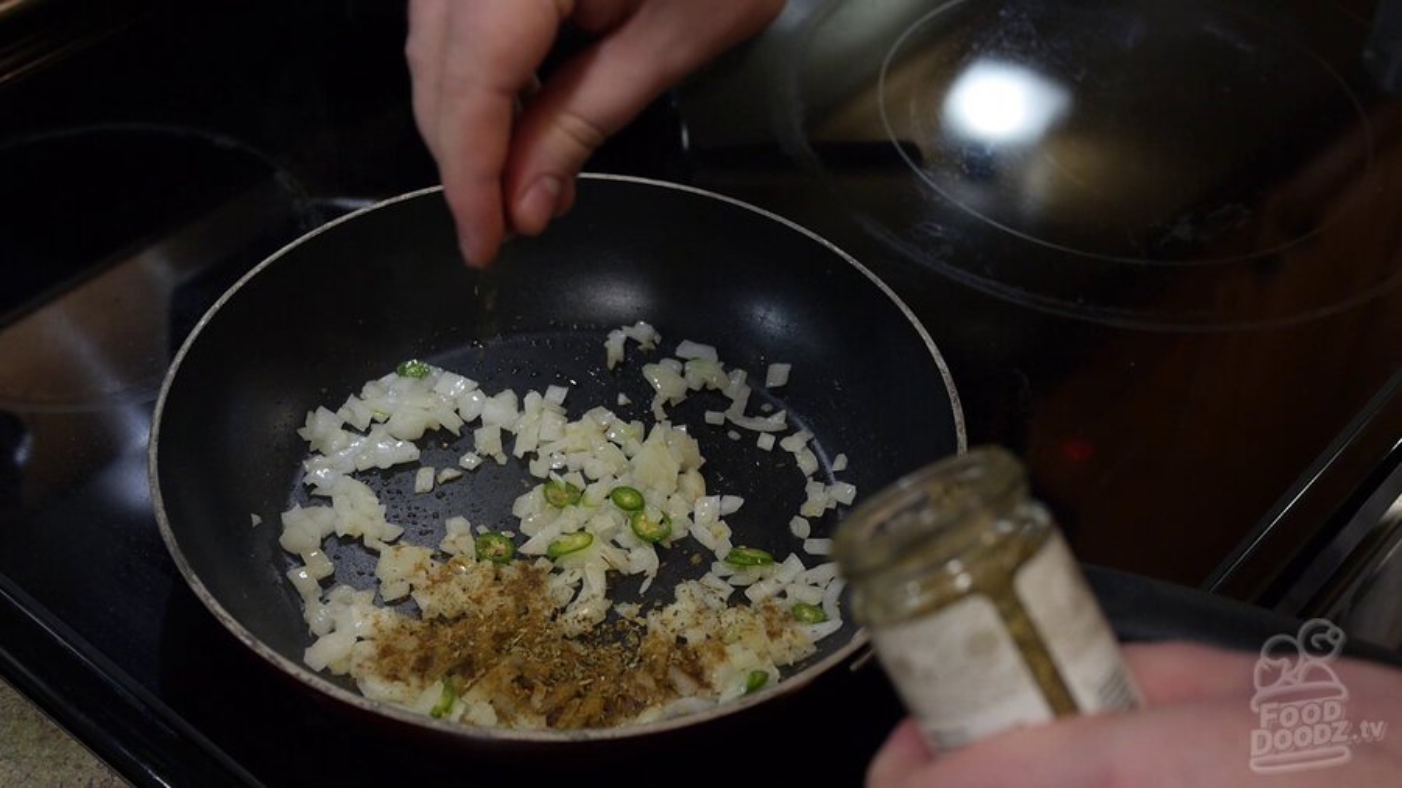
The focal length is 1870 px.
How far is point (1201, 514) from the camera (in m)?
0.68
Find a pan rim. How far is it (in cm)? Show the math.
Location: (458, 728)
Edges: (165, 547), (963, 447)
Apparent size = sqrt((963 - 165)^2 + (547 - 447)^2) = 804 px
Physical size: about 23.9 cm
Depth = focal length * physical size / apparent size = 1870 * 23.9 / 804 = 55.6 cm
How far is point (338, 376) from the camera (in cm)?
77.0
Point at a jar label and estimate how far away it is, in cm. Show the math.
Location: (1074, 629)
Edges: (1038, 552), (1114, 709)
Apparent size = sqrt((1114 - 1038)^2 + (709 - 552)^2) = 174 px
Physical size: about 3.6 cm
Depth = focal length * physical size / apparent size = 1870 * 3.6 / 174 = 38.7 cm
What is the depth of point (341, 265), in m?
0.76
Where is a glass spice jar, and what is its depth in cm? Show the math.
Location: (977, 603)
Edges: (887, 488), (1064, 712)
Apparent size = sqrt((1064 - 887)^2 + (712 - 488)^2) = 285 px
Physical size: about 5.9 cm
Depth = focal length * physical size / apparent size = 1870 * 5.9 / 285 = 38.7 cm
